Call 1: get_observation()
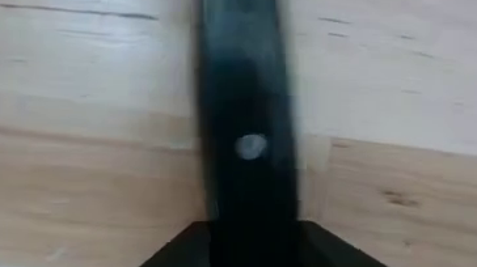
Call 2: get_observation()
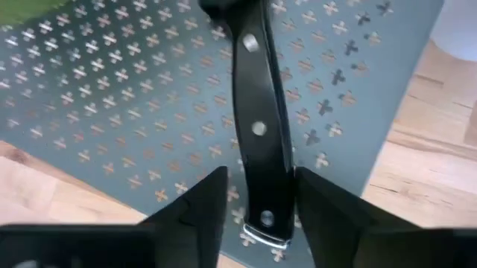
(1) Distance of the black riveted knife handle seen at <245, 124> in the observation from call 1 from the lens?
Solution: 0.095 meters.
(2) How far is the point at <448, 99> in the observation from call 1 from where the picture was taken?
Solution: 0.110 meters.
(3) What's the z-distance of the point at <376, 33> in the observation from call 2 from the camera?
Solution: 0.117 meters.
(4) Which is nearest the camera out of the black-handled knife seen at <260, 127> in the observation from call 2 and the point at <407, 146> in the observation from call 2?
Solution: The black-handled knife seen at <260, 127> in the observation from call 2.
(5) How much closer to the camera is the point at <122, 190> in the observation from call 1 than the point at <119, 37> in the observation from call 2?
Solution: 0.032 meters.
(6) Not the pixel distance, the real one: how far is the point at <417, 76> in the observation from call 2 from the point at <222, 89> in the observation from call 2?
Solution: 0.226 meters.
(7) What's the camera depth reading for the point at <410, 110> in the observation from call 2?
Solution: 0.242 meters.
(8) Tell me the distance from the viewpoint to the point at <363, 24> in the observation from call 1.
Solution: 0.108 meters.
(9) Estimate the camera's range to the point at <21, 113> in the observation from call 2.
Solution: 0.137 meters.
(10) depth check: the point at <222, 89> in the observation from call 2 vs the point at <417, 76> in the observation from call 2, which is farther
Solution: The point at <417, 76> in the observation from call 2.
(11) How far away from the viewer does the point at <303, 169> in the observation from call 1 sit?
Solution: 0.107 meters.
